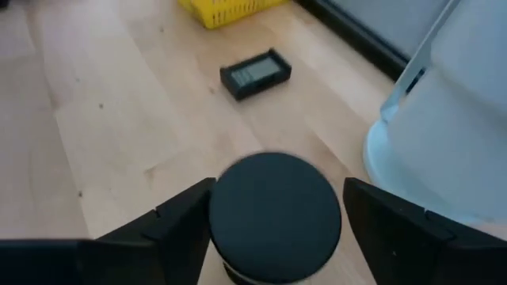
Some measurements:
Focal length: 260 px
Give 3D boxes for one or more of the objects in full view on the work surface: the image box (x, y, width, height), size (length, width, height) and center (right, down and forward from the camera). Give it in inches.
1. small black digital display: [220, 48, 72, 53], [2.6, 1.4, 0.6], [0.1, -2.5, 10.0] in

